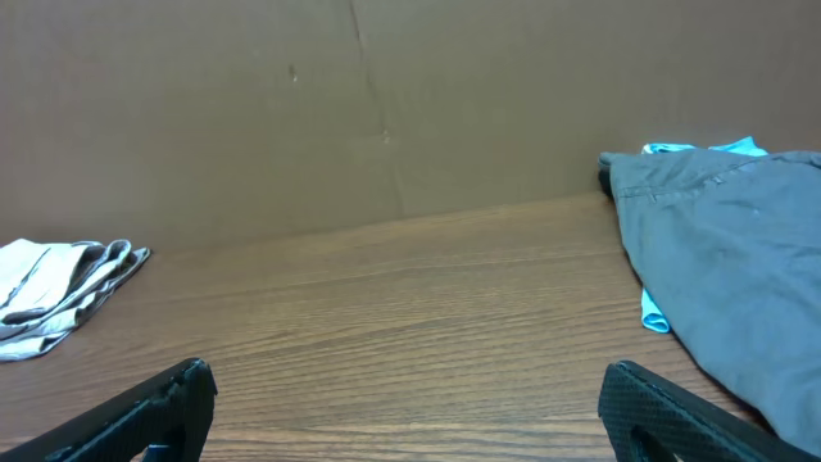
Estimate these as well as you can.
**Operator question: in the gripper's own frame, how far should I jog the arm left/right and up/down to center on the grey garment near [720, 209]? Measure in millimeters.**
The gripper should go 302 millimeters right and 77 millimeters down.

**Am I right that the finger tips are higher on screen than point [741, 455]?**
Yes.

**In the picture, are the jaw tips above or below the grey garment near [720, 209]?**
The jaw tips appear below the grey garment near [720, 209] in the picture.

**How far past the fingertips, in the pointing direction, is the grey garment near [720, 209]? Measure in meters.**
0.302 meters more.

